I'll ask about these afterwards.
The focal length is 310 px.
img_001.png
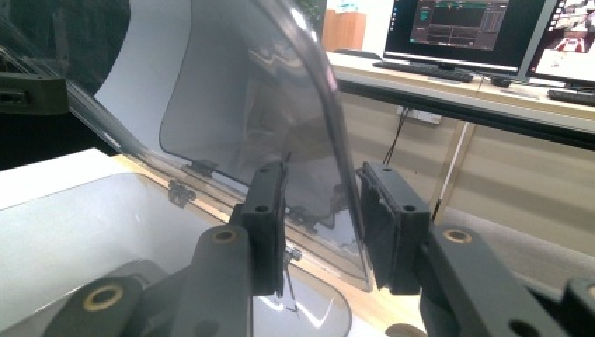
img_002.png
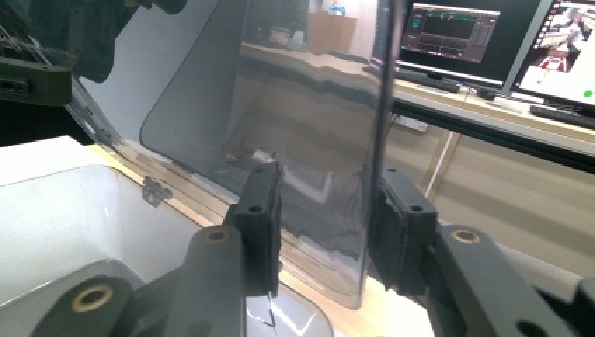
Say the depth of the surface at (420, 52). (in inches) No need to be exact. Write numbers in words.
Fifty-seven inches

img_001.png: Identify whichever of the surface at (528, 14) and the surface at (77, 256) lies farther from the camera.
The surface at (528, 14)

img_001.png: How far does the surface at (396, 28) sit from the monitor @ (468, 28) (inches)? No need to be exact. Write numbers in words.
Thirteen inches

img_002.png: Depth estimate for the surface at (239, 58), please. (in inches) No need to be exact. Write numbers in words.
Four inches

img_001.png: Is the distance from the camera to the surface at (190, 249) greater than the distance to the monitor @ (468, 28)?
No

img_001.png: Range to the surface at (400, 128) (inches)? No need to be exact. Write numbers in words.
Fifty inches

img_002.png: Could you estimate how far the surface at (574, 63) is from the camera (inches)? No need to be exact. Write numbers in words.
Forty-five inches

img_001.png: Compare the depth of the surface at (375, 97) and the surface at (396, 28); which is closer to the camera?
The surface at (375, 97)

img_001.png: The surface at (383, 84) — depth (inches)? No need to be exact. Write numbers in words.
Thirty-nine inches

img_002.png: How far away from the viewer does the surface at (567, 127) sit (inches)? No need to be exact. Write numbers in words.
Forty inches

